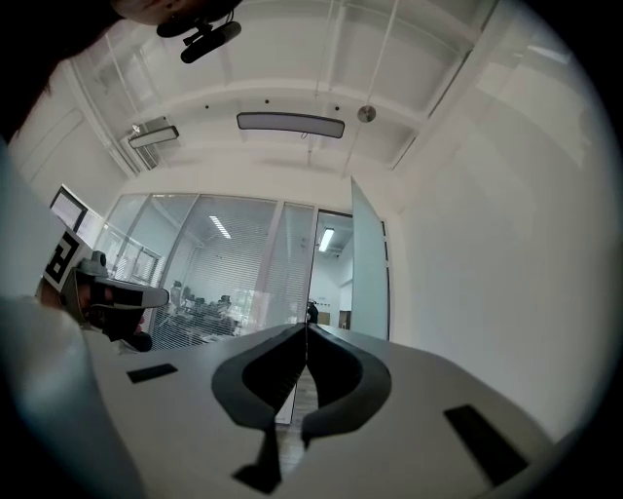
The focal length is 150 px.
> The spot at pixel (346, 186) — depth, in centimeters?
201.3 centimeters
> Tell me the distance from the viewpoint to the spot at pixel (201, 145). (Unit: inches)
86.3 inches
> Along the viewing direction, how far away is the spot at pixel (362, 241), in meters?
1.110 meters
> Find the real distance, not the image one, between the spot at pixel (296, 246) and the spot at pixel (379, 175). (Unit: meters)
1.938 meters
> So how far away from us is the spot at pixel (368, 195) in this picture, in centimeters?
200.0 centimeters
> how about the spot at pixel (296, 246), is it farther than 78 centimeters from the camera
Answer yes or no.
yes
